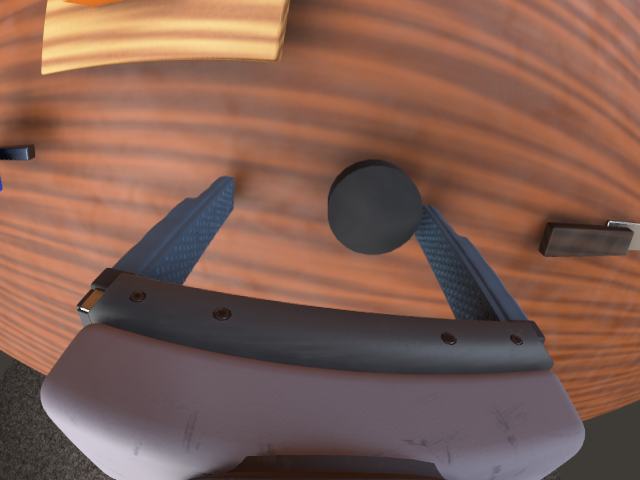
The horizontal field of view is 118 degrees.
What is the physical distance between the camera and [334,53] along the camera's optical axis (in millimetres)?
169

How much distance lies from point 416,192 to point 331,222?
5.2 centimetres

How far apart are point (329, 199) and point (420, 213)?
5.4 centimetres

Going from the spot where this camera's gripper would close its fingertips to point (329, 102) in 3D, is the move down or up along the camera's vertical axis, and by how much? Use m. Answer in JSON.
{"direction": "up", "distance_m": 0.065}

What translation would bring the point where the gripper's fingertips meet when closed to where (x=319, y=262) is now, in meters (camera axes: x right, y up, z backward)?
(-0.006, -0.040, -0.033)

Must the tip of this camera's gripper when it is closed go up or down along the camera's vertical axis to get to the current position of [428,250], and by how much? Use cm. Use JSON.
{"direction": "down", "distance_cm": 2.9}

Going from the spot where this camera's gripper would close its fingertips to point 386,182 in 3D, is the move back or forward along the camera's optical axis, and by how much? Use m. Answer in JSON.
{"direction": "back", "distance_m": 0.045}

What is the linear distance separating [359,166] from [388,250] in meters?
0.054

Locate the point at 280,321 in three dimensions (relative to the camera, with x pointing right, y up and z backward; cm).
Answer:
(-1.0, -2.0, -7.3)

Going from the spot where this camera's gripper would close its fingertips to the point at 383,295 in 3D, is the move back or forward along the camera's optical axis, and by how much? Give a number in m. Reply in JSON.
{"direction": "forward", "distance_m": 0.047}

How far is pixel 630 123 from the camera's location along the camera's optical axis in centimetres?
16.6

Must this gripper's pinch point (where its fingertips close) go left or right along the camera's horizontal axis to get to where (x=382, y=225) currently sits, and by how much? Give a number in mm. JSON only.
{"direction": "right", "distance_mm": 30}

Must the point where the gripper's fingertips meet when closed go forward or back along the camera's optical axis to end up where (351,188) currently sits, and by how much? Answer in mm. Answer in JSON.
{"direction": "back", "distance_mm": 42}

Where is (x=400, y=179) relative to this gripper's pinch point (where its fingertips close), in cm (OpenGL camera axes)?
(3.9, 1.0, 4.4)

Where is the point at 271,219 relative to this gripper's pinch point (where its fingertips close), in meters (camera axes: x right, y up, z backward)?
(-0.041, -0.008, -0.017)

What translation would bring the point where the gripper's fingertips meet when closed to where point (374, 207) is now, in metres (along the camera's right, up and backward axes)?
(0.025, -0.005, 0.039)

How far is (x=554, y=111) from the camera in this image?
0.571 feet

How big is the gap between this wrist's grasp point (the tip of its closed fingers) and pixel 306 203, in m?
0.018

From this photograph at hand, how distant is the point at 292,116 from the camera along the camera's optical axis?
0.189 metres

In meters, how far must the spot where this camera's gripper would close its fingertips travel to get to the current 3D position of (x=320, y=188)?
0.015
